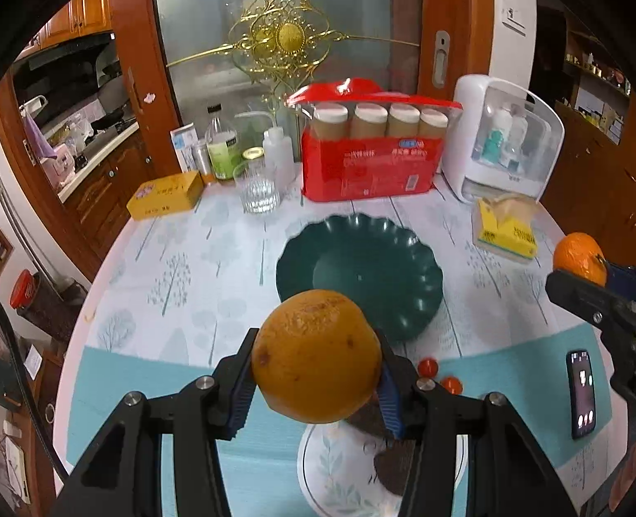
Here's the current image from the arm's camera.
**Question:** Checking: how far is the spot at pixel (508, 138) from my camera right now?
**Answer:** Estimated at 41.0 centimeters.

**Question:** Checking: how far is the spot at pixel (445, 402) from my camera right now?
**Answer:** Estimated at 6.3 centimeters.

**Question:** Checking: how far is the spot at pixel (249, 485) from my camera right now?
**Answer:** Estimated at 18.9 centimeters.

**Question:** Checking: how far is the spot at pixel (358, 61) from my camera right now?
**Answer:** Estimated at 45.6 centimeters.

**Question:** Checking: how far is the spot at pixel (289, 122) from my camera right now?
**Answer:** Estimated at 57.5 centimeters.

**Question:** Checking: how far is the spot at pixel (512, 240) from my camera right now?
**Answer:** Estimated at 36.2 centimeters.

